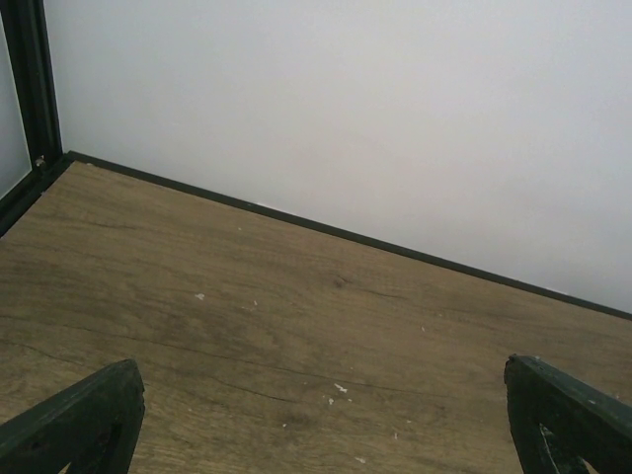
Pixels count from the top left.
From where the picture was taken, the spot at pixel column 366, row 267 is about 22.0 in away.
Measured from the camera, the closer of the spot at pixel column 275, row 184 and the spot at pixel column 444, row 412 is the spot at pixel column 444, row 412.
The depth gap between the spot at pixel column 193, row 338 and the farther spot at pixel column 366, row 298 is 4.7 in.
